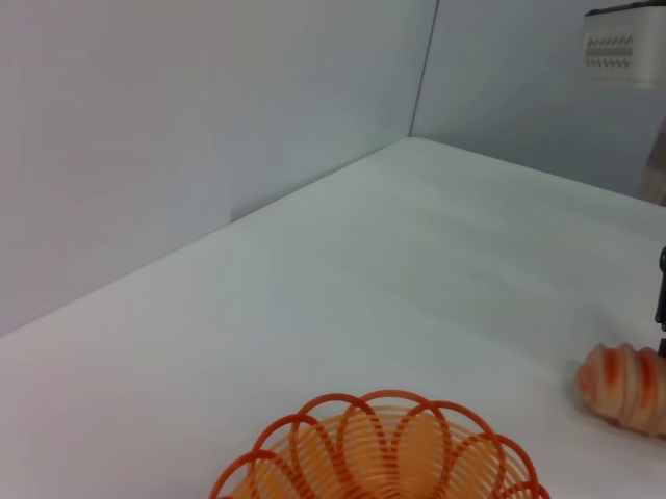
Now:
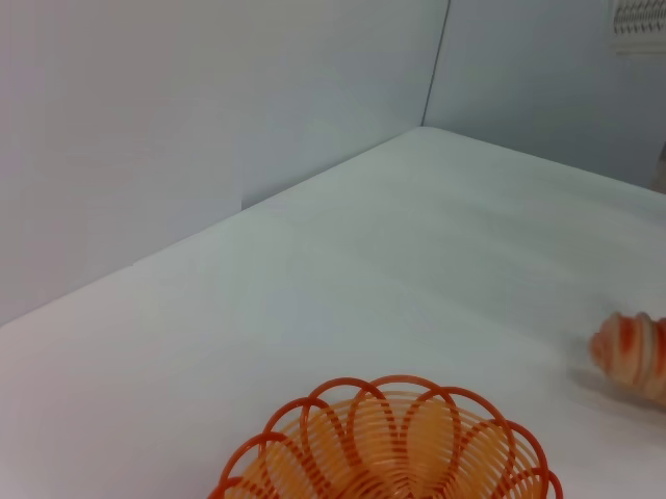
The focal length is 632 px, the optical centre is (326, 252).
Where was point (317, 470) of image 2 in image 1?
[308, 487]
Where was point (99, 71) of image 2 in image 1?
[85, 87]
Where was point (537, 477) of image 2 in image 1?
[527, 491]
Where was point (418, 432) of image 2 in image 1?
[409, 447]
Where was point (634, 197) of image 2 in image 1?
[620, 205]
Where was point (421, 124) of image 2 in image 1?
[409, 134]
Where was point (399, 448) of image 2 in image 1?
[389, 463]
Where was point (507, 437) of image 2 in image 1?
[497, 450]
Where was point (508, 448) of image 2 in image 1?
[498, 462]
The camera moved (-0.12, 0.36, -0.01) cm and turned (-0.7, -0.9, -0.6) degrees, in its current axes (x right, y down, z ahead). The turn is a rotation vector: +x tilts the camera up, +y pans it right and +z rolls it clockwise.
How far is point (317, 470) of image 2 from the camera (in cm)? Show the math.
Same point in image 1: (308, 487)
Lens distortion: small
With the camera's turn undone = (308, 487) rotated by (0.7, 0.9, 0.6) degrees = (316, 478)
Parallax in y = 478 - 470 = 8 px, too small to triangulate
Estimated depth ~ 30.1 cm
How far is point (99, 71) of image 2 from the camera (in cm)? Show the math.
Same point in image 1: (85, 87)
Lens distortion: small
With the camera's turn undone = (85, 87) rotated by (0.7, 0.9, 0.6) degrees = (97, 77)
Parallax in y = 77 - 71 = 6 px, too small to triangulate
Estimated depth ~ 38.2 cm
